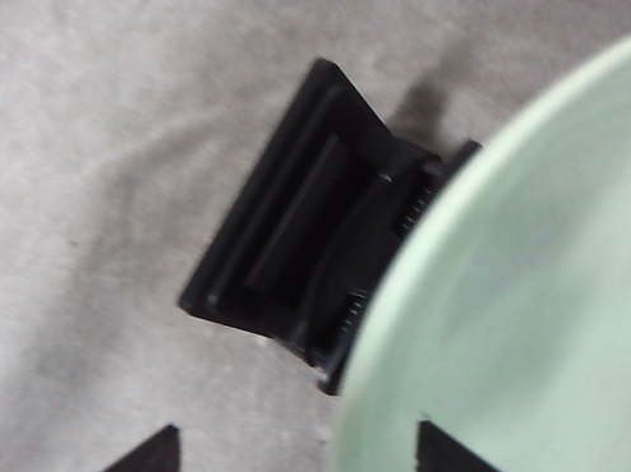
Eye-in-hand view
the green plate @ <540, 320> offset left or right of the fingertips: Right by 2.6in
gap fingertips the rack @ <298, 244>: 5.8in
the green plate @ <540, 320> approach depth from the jaw tips: 1.6in
